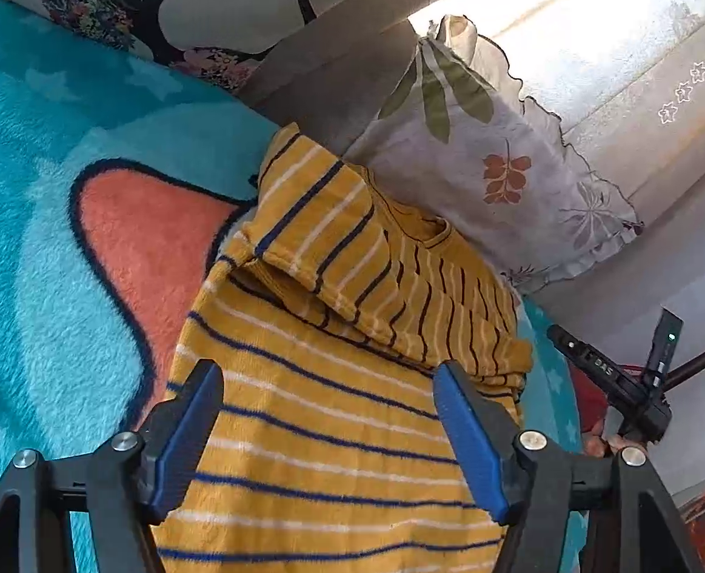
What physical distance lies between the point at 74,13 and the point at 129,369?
1.030 ft

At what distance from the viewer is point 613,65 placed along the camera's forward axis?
0.326 meters

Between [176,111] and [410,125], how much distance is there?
24.0cm

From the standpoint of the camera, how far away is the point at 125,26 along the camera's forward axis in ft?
0.704

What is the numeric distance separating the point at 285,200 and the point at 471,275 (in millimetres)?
294

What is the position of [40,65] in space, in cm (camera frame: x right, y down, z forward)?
(-25.6, -18.0, 18.4)

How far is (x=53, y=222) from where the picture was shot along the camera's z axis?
165mm

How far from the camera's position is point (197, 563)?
124 mm

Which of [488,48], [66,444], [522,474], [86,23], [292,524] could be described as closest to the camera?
[522,474]

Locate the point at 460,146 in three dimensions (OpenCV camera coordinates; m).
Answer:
(0.121, -0.153, 0.379)

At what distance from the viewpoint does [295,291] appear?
0.825 feet

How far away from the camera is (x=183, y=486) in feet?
0.229

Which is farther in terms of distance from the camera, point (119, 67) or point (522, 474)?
point (119, 67)

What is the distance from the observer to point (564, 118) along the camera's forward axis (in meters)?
0.398

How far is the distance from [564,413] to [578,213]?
0.356 metres

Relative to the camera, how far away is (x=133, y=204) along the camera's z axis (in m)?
0.211

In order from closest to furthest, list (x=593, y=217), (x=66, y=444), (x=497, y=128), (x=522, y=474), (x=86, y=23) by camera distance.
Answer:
(x=522, y=474), (x=66, y=444), (x=86, y=23), (x=497, y=128), (x=593, y=217)

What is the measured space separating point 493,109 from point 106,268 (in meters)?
0.376

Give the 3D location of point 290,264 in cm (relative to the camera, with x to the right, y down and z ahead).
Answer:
(-3.9, -1.4, 23.2)

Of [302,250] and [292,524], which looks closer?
[292,524]

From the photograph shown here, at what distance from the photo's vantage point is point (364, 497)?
223mm

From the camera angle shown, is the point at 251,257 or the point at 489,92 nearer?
the point at 251,257
